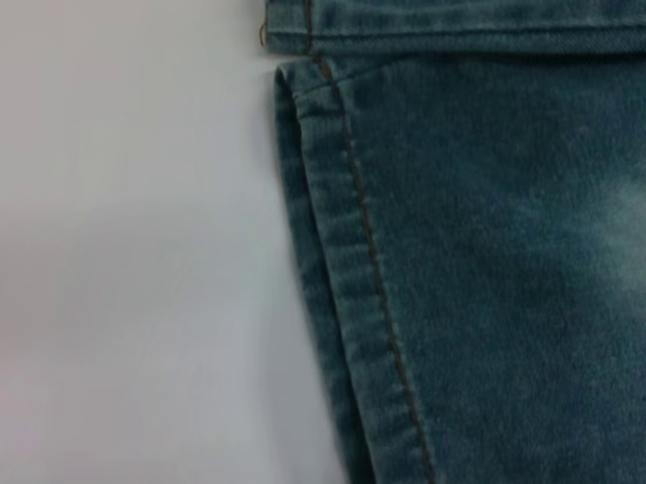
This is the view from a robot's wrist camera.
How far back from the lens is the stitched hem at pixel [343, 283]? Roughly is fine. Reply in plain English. Seen from the camera, the stitched hem at pixel [343, 283] lies at a depth of 21 centimeters.
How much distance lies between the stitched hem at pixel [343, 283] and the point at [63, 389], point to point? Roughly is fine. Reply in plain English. Measured in 3D, the distance from the stitched hem at pixel [343, 283] to the point at [63, 389] is 10 centimeters.
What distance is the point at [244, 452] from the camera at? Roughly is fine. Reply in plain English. As far as I can tell, the point at [244, 452] is 20 centimeters from the camera.
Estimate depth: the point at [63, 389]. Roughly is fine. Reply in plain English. In this image, the depth of the point at [63, 389] is roughly 21 centimeters.
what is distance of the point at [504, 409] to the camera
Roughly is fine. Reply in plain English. The point at [504, 409] has a depth from the camera of 20 centimeters.
